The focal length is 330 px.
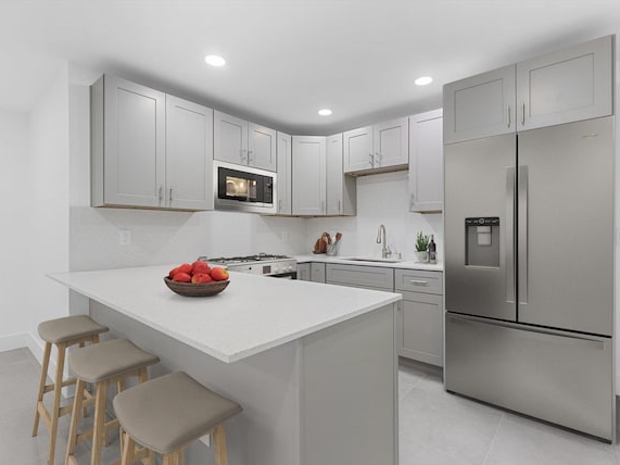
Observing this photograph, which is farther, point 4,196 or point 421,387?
point 4,196

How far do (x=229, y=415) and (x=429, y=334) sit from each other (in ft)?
7.01

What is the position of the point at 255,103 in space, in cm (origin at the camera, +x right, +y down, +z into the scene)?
(-53, -126, 329)

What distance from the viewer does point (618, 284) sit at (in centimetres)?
248

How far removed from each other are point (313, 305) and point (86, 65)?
2595 mm

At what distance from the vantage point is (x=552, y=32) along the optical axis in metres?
2.07

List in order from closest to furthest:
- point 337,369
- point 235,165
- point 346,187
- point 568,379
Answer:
1. point 337,369
2. point 568,379
3. point 235,165
4. point 346,187

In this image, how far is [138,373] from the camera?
1648 mm

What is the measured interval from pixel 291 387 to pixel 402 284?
2110 mm

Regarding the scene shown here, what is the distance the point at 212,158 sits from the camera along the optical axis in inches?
121

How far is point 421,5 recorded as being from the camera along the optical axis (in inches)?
72.8

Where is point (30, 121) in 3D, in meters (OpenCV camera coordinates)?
(-2.91, -1.16, 3.55)

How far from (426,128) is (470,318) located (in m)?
1.74

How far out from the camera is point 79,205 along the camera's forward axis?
99.5 inches

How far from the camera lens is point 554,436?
1.98 metres

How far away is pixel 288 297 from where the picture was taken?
4.92ft

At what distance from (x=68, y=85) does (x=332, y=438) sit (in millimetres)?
2895

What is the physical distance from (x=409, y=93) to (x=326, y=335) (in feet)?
8.62

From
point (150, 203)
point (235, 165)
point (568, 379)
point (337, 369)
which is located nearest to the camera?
point (337, 369)

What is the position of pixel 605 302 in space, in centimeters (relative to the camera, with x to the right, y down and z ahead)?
(170, 40, 189)

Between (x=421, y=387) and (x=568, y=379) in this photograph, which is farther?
(x=421, y=387)

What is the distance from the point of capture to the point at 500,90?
223 centimetres

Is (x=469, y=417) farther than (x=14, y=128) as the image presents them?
No
